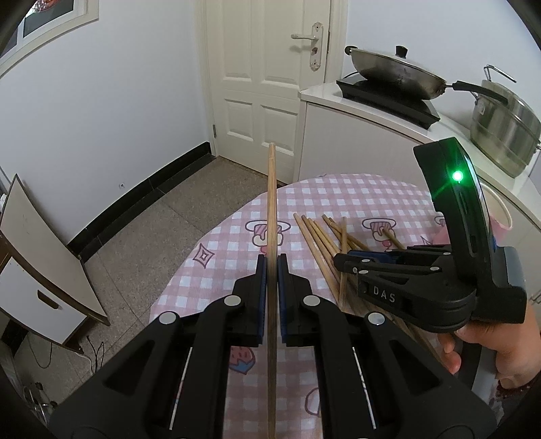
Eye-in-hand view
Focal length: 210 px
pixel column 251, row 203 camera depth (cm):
28.4
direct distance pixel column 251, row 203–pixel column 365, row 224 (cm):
15.7
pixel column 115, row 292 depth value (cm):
79.5
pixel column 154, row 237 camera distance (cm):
106.7
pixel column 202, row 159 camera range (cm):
160.3
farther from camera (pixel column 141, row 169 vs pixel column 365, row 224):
pixel column 141, row 169
